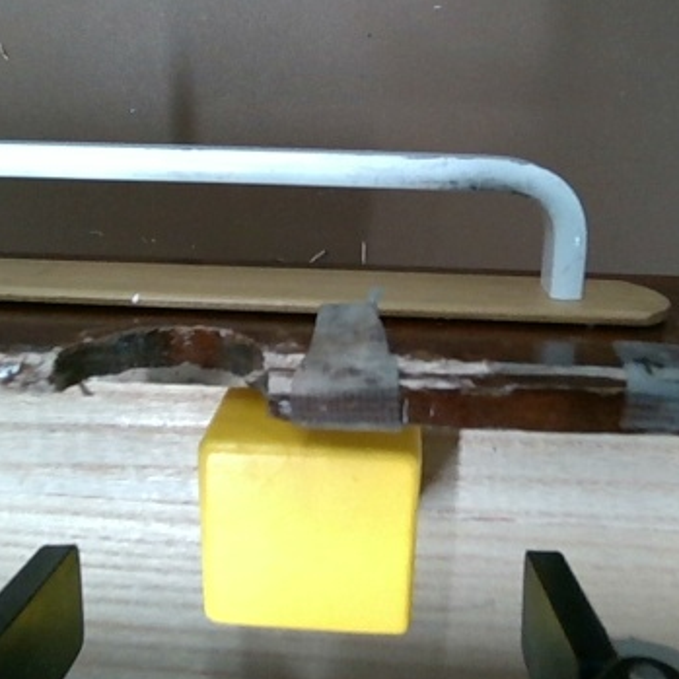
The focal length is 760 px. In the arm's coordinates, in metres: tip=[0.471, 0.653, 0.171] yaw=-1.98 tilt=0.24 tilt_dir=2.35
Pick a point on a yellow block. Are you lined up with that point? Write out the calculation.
Yellow block: pixel (312, 536)
Going straight down, the gripper lands at: (312, 552)
Error right in the picture ≈ -0.001 m
Error up in the picture ≈ 0.004 m
Picture right, in the arm's axes = (cos(yaw), sin(yaw)) = (cos(-1.98), sin(-1.98)) = (-0.398, -0.917)
Picture up, in the arm's axes = (-sin(yaw), cos(yaw)) = (0.917, -0.398)
Move = error right × picture right + error up × picture up = -0.001 × (-0.398, -0.917) + 0.004 × (0.917, -0.398) = (0.004, -0.001) m
Target = tip + move = (0.471, 0.653) + (0.004, -0.001) = (0.475, 0.652) m
Distance to move = √(0.004² + (-0.001)²) = 0.004 m
Lined up (within 0.02 m)? 0.004 < 0.02, so yes
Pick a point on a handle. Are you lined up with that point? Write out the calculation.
Handle: pixel (216, 166)
Going straight down, the gripper lands at: (312, 552)
Error right in the picture ≈ -0.021 m
Error up in the picture ≈ 0.084 m
Picture right, in the arm's axes = (cos(yaw), sin(yaw)) = (cos(-1.98), sin(-1.98)) = (-0.398, -0.917)
Picture up, in the arm's axes = (-sin(yaw), cos(yaw)) = (0.917, -0.398)
Move = error right × picture right + error up × picture up = -0.021 × (-0.398, -0.917) + 0.084 × (0.917, -0.398) = (0.085, -0.014) m
Target = tip + move = (0.471, 0.653) + (0.085, -0.014) = (0.556, 0.639) m
Distance to move = √(0.085² + (-0.014)²) = 0.086 m
Lined up (within 0.02 m)? 0.086 ≥ 0.02, so no
